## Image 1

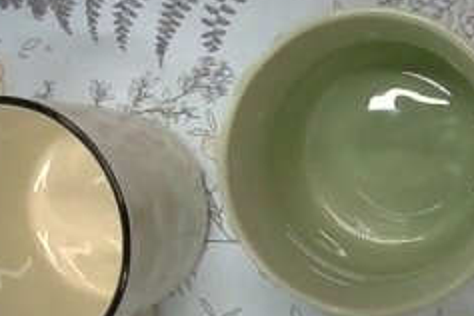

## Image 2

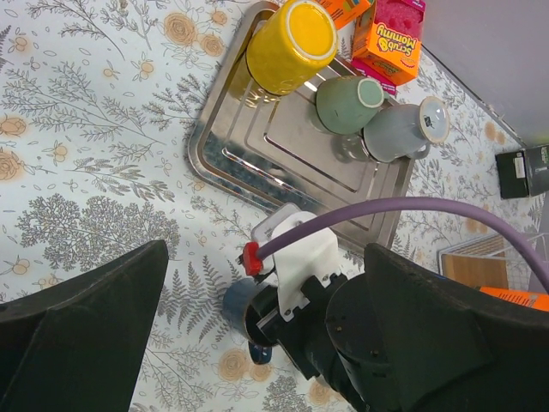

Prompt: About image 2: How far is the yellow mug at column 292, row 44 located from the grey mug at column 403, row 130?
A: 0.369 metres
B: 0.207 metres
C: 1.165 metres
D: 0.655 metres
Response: B

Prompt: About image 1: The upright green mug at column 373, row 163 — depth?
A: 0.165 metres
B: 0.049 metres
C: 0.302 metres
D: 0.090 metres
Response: C

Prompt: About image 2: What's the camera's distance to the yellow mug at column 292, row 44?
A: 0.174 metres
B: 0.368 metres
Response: B

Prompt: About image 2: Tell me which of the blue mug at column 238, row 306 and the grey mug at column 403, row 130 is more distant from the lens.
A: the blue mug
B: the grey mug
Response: B

